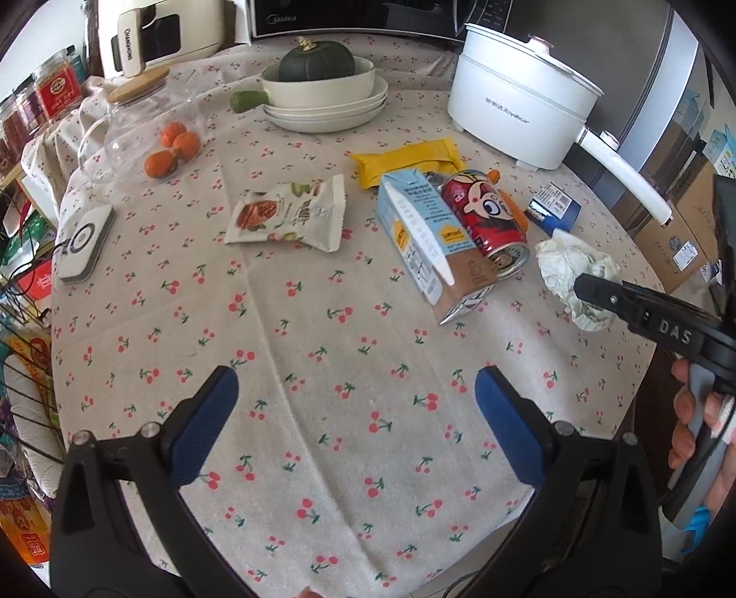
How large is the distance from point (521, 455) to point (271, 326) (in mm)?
172

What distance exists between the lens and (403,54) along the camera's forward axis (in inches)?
14.67

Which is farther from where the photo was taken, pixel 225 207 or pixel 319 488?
pixel 225 207

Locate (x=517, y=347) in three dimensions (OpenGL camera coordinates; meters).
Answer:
(0.128, -0.046, -0.195)

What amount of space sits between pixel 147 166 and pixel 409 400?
0.362 m

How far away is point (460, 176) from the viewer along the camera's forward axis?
21.6 cm

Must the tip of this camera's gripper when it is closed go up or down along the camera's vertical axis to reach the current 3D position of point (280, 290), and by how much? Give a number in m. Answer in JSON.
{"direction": "up", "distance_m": 0.035}

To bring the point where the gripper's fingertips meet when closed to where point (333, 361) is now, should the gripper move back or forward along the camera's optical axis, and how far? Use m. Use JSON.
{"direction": "forward", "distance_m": 0.055}

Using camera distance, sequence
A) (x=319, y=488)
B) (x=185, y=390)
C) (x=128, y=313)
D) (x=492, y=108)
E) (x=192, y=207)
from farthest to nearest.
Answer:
(x=492, y=108) → (x=192, y=207) → (x=128, y=313) → (x=185, y=390) → (x=319, y=488)

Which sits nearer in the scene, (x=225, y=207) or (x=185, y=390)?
(x=185, y=390)

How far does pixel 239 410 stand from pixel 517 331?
8.36 inches

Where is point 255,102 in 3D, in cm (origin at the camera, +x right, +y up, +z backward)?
(-12.4, 23.0, -27.8)

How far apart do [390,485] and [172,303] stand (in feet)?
0.682

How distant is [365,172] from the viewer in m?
0.268

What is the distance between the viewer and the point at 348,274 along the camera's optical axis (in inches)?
8.71

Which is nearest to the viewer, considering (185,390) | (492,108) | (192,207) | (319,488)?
(319,488)

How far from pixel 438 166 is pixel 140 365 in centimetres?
32.4

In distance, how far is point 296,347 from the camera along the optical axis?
0.188m

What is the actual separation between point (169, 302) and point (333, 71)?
12.29 inches

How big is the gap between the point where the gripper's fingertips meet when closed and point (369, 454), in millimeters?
73

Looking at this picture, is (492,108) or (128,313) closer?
(128,313)

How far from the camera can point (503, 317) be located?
20.5cm

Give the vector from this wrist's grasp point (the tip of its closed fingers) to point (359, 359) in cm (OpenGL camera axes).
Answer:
(0.3, -1.2, -5.8)

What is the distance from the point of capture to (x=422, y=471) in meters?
0.152

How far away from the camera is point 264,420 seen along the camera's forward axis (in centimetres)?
16.1

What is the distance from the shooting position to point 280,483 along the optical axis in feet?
0.462

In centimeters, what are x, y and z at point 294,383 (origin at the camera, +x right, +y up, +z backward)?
(-4.0, -6.1, -17.5)
